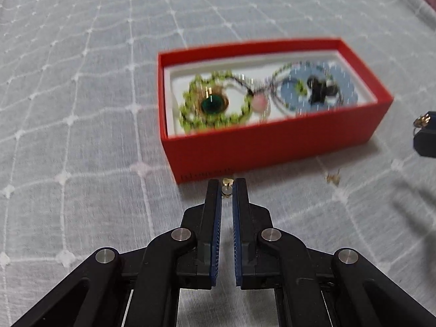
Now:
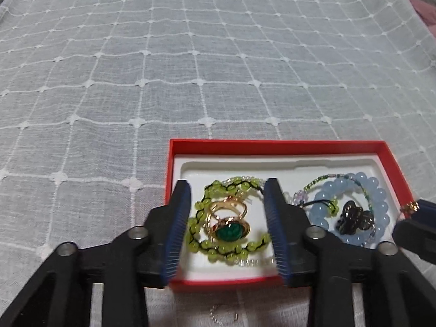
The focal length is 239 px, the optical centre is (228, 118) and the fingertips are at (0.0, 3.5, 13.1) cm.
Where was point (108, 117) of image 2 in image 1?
[106, 69]
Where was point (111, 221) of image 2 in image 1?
[118, 137]
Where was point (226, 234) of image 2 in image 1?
[210, 105]
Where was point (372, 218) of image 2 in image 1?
[338, 89]
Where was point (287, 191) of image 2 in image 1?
[258, 78]
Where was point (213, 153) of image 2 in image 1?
[193, 60]
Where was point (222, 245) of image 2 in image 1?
[209, 117]
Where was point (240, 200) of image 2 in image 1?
[219, 86]
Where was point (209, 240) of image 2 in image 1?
[198, 117]
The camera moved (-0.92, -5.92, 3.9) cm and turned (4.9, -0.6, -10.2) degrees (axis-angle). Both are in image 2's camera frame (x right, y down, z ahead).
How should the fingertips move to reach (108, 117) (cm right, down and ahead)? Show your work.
Match in image 1: (106, 69)
Lens distortion: too large to triangulate
Depth ≈ 21.6 cm
Right of the camera ≈ -12.0 cm
Down from the camera ≈ -0.1 cm
Offset = (right, down, depth) − fingertips = (-12.0, -0.1, 21.6) − (0.0, 3.5, 13.1) = (-12.0, -3.6, 8.5) cm
Is that point where the fingertips would close? no
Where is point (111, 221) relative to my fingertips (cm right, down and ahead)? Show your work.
Match in image 1: (118, 137)
Lens distortion: too large to triangulate
Depth ≈ 14.9 cm
Right of the camera ≈ -8.7 cm
Down from the camera ≈ 7.6 cm
Offset = (right, down, depth) − fingertips = (-8.7, 7.6, 14.9) − (0.0, 3.5, 13.1) = (-8.7, 4.1, 1.8) cm
Is that point where the fingertips would close? no
